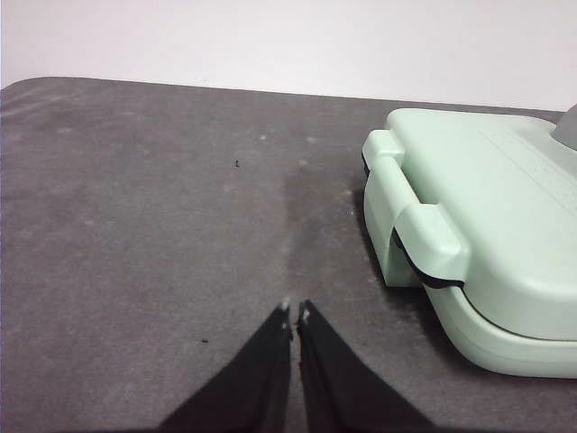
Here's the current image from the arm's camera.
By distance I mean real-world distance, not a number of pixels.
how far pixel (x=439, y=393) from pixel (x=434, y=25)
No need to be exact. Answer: About 60 centimeters
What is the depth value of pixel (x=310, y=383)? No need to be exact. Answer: About 10 centimeters
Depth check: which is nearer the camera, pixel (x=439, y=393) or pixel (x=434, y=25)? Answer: Pixel (x=439, y=393)
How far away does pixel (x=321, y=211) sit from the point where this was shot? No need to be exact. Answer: About 39 centimeters
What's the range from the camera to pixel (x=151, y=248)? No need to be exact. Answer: About 32 centimeters
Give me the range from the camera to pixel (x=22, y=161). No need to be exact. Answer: About 42 centimeters
